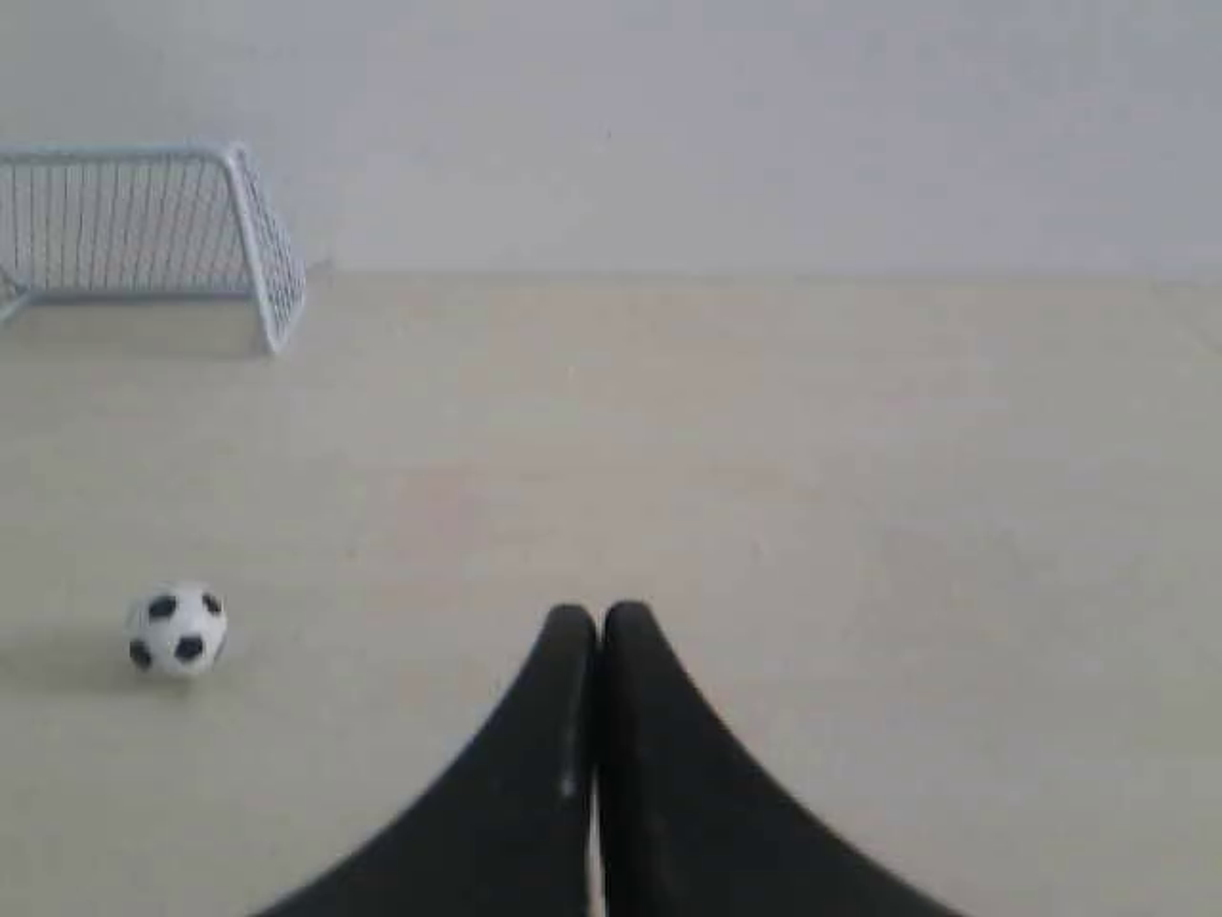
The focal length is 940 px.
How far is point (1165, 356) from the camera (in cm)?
56.0
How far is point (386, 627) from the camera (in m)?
0.379
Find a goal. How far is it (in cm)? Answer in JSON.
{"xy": [163, 230], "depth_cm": 61.4}
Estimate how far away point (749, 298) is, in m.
0.634
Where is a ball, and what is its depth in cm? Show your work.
Position in the image: (178, 627)
Endpoints: (177, 583), (177, 677)
Apparent size = 677 − 583 = 94 px
Actual size ≈ 3.4 cm
Distance from the camera = focal length × actual size / apparent size = 940 × 3.4 / 94 = 34.0 cm
